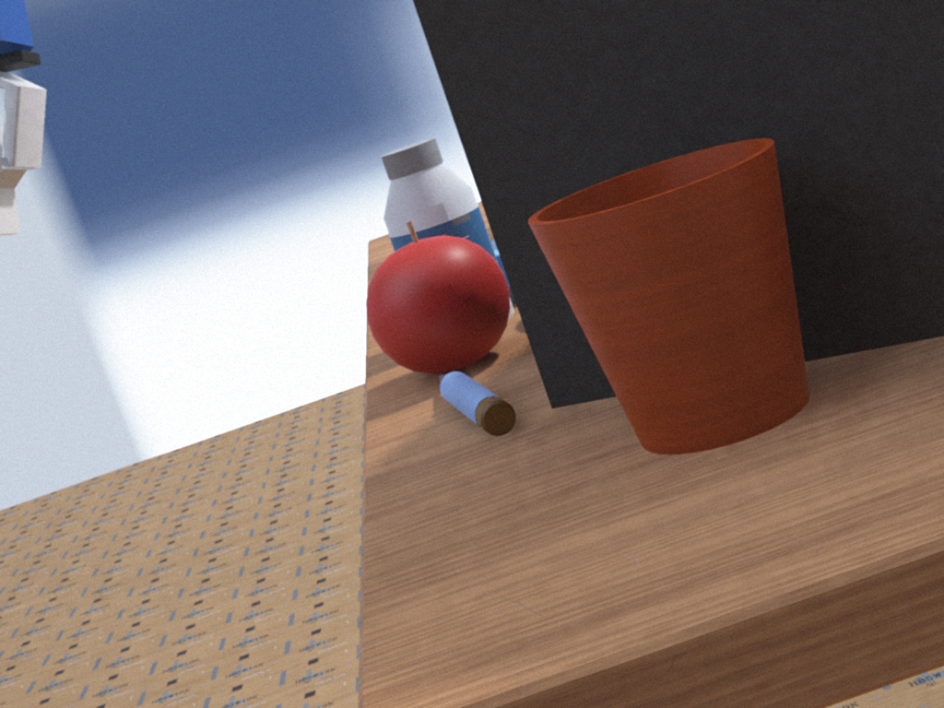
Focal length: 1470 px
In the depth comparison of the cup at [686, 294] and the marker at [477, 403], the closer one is the cup.
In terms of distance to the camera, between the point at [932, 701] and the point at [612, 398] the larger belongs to the point at [932, 701].
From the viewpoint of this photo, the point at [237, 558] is 3.713 meters away.
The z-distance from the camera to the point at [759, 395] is 0.448 meters.
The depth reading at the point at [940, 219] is 0.473 meters.
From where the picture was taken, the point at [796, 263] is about 0.500 meters away.
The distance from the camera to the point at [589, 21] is 0.505 meters.
